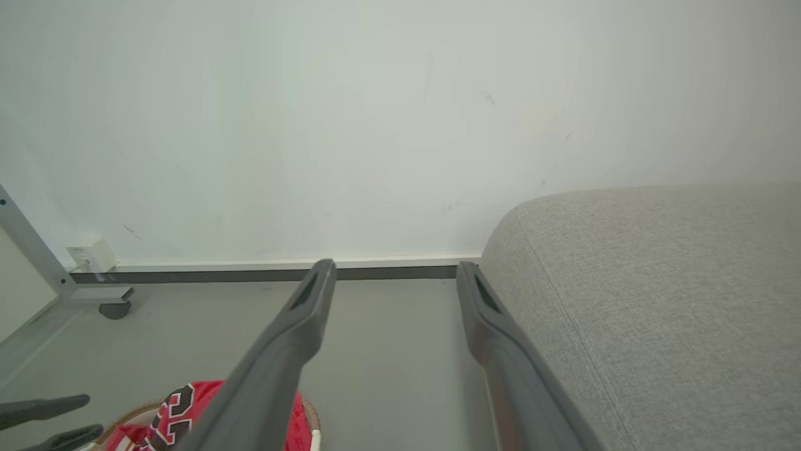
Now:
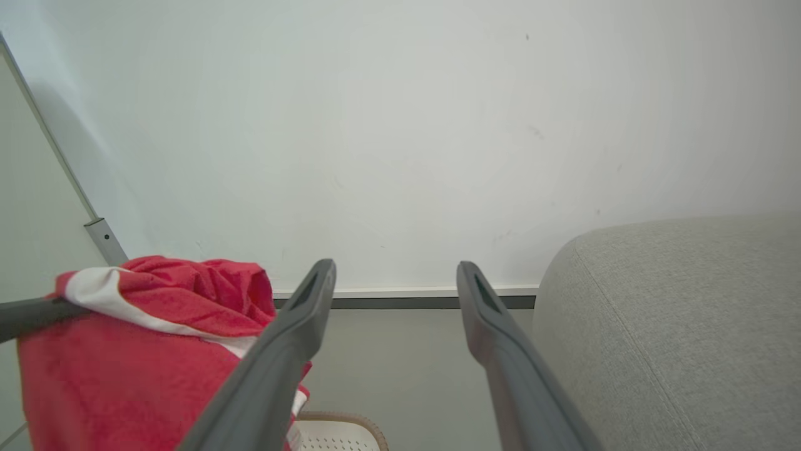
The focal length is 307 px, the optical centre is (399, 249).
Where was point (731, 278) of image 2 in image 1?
[664, 245]
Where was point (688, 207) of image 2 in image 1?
[627, 179]
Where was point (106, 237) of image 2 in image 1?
[3, 202]
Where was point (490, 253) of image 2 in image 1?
[438, 222]
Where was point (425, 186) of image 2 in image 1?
[370, 149]
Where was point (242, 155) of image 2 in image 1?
[160, 106]
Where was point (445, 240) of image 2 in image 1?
[392, 208]
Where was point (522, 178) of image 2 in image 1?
[470, 143]
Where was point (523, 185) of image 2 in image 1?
[471, 152]
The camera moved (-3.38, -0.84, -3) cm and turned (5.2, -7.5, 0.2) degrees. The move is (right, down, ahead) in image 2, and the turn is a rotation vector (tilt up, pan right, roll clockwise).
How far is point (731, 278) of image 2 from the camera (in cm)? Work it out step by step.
Same point in image 1: (664, 245)
Lens distortion: too large to triangulate
Depth ≈ 26.6 cm
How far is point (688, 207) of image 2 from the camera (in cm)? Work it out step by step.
Same point in image 1: (627, 179)
Lens distortion: too large to triangulate
Depth ≈ 60.0 cm
